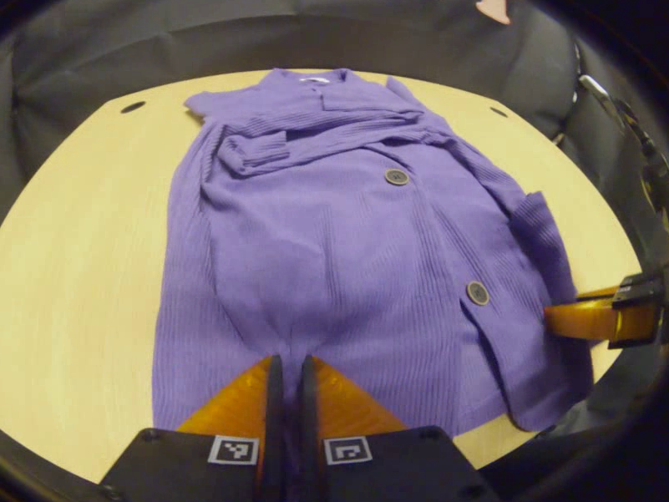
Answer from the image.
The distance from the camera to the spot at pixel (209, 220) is 19.6 cm.
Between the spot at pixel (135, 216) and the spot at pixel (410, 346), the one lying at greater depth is the spot at pixel (135, 216).
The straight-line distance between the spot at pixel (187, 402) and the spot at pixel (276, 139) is 26.8 cm.
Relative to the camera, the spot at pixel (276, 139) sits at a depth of 24.8 cm.
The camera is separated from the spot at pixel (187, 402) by 11.3 cm.
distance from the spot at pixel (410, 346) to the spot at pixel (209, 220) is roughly 18.2 cm
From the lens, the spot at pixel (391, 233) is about 20.7 cm away.
